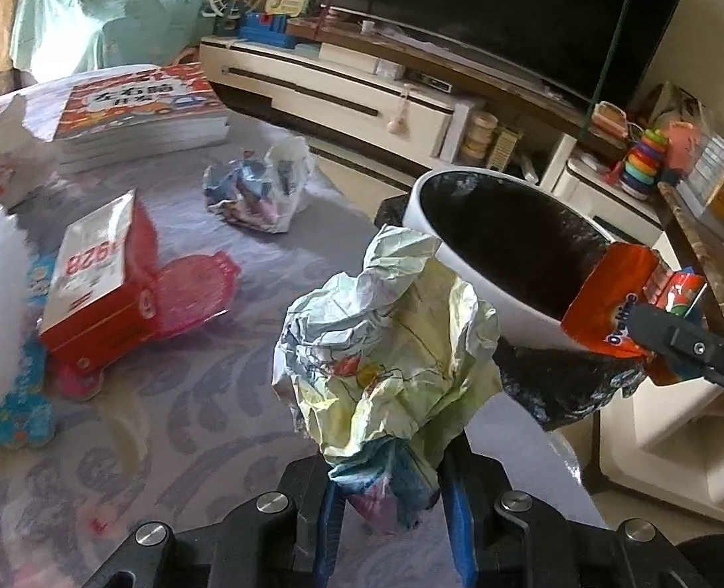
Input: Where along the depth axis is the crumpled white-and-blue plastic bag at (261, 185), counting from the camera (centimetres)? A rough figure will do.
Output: Around 24cm.
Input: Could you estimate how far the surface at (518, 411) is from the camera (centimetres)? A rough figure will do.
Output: Around 19cm.
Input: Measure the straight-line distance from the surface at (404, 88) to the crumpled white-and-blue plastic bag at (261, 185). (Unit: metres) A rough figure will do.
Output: Around 1.20m.
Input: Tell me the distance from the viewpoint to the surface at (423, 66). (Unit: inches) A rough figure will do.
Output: Around 46in.
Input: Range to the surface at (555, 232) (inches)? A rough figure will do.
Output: Around 14in.
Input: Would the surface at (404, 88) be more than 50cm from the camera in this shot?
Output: Yes.
